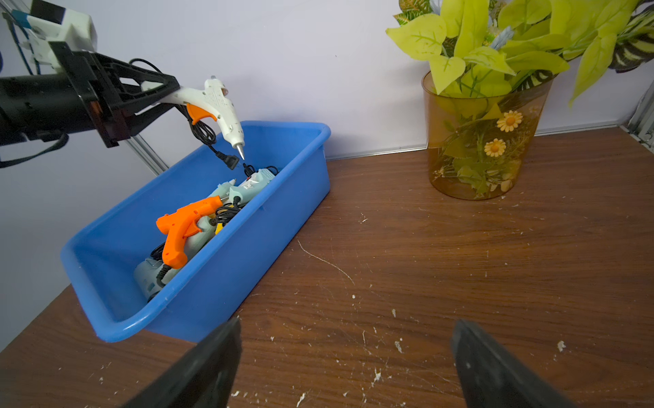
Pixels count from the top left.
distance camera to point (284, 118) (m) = 0.556
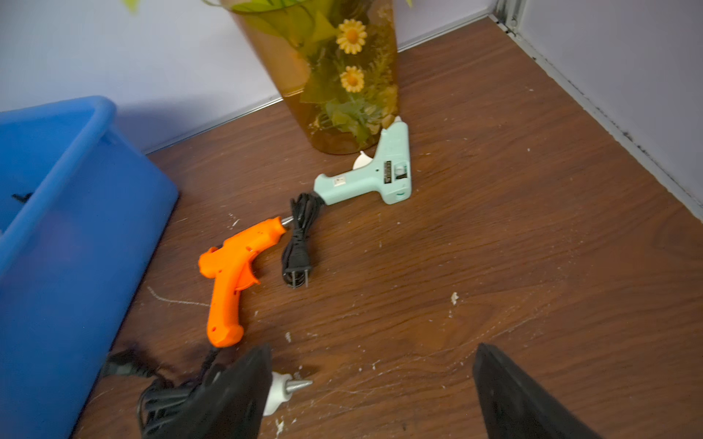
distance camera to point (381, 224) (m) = 0.285
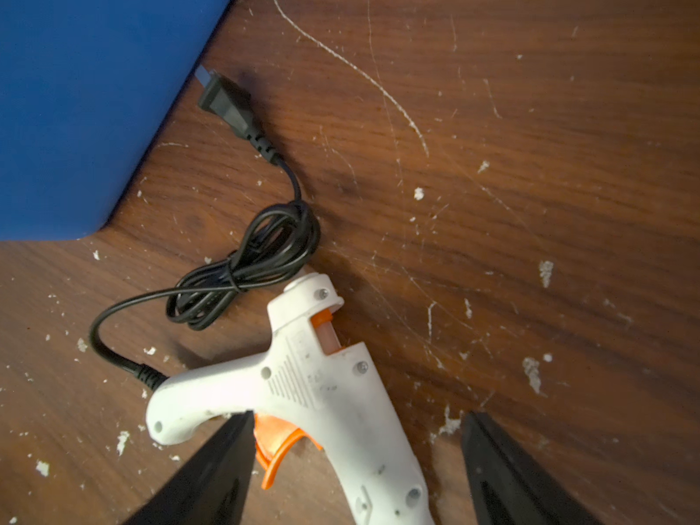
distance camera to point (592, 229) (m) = 0.109
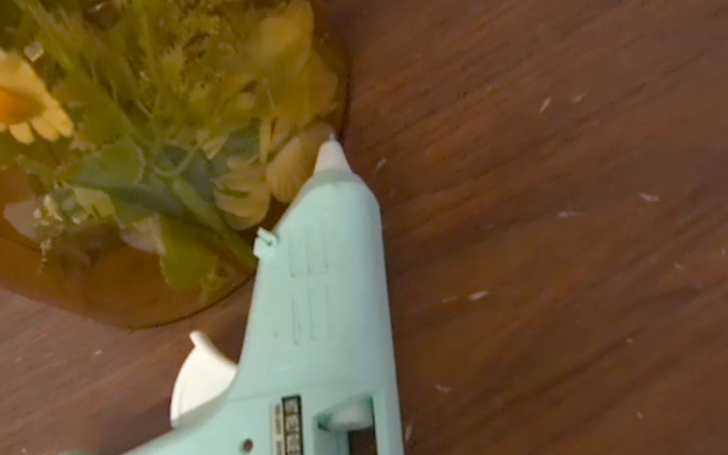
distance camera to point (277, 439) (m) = 0.134
